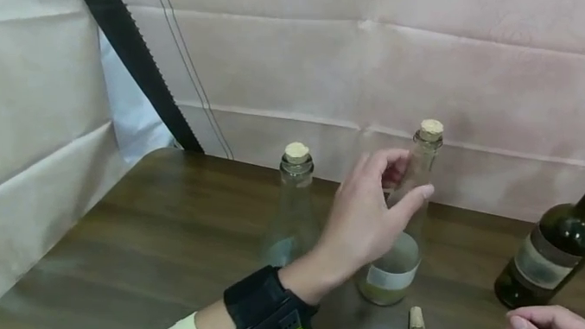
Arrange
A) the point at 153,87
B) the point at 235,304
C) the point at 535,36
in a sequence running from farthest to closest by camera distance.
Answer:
the point at 153,87 > the point at 535,36 > the point at 235,304

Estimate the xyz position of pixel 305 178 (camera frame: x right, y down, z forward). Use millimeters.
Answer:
(13, 15, 400)

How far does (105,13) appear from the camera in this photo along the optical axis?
1.805 ft

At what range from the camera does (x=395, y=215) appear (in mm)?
376

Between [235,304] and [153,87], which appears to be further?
[153,87]

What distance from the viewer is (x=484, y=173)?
2.072 ft

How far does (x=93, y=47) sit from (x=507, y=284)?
688 millimetres

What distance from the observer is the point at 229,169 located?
2.702ft

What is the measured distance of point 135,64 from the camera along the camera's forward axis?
0.628m

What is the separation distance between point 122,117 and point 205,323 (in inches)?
18.32

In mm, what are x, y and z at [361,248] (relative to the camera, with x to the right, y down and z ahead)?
(62, 82, 362)

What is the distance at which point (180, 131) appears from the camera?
2.535 feet

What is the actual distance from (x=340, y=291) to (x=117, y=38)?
49.8 centimetres

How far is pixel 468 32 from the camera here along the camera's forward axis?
1.458ft

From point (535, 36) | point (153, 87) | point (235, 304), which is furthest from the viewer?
point (153, 87)

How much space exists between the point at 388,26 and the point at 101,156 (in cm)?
50.8

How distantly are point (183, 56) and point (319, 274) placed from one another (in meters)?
0.395

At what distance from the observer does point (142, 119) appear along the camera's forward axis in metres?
0.761

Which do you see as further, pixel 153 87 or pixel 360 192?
pixel 153 87

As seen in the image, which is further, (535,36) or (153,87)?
(153,87)

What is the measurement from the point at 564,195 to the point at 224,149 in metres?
0.597

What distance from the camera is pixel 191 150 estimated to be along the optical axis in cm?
84.4

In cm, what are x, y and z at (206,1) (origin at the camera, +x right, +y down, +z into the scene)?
(-10.2, -21.7, 50.3)
